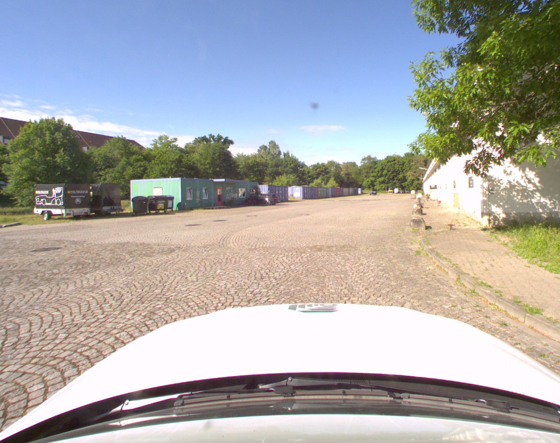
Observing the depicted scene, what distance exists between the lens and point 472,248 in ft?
21.3

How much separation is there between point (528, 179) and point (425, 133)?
3880mm

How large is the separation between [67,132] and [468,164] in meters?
51.8

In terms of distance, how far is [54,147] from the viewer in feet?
141

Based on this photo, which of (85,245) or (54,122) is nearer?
(85,245)

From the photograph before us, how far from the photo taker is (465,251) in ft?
20.7

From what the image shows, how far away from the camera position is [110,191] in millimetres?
23198

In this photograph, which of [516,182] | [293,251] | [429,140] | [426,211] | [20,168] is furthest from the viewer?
[20,168]

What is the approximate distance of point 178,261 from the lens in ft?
23.5

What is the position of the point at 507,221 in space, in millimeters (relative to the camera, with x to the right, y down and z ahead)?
(7117, 17, 8753)

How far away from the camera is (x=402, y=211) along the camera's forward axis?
60.5 ft

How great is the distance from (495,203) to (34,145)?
52.7 m

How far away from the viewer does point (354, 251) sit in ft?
24.5

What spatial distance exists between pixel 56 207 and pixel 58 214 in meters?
0.49

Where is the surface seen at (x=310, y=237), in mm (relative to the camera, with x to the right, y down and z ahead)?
(1055, 506, 9873)

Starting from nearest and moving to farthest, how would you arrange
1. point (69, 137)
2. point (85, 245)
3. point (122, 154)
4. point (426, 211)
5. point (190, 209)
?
point (85, 245) → point (426, 211) → point (190, 209) → point (69, 137) → point (122, 154)

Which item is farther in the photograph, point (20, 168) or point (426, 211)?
point (20, 168)

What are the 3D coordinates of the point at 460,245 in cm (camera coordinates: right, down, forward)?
(434, 57, 688)

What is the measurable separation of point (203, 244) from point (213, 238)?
3.94 ft

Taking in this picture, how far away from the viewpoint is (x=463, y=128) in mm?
6390

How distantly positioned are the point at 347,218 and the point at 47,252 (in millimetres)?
12204

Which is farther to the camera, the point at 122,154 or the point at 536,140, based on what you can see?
the point at 122,154

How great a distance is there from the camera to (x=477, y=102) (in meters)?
4.90
